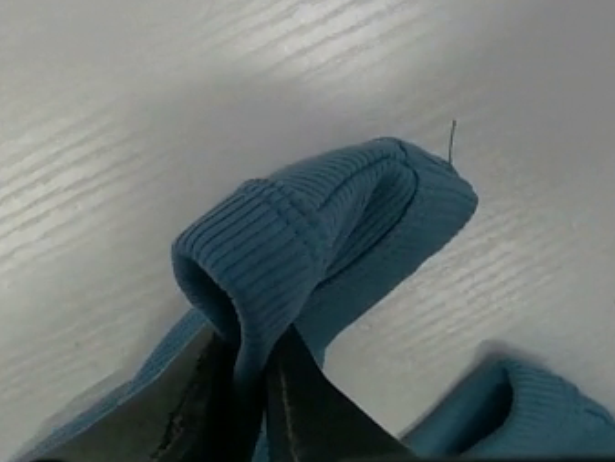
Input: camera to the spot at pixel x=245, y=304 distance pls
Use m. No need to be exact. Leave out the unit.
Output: 0.13
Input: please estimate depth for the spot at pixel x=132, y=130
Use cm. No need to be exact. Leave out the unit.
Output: 19
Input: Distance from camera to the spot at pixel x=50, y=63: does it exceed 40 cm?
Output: No.
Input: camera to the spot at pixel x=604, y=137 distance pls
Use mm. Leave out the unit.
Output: 197
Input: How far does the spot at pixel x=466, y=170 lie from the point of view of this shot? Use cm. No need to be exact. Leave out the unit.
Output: 19
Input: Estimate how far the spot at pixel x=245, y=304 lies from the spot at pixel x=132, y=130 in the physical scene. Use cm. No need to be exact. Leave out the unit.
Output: 7
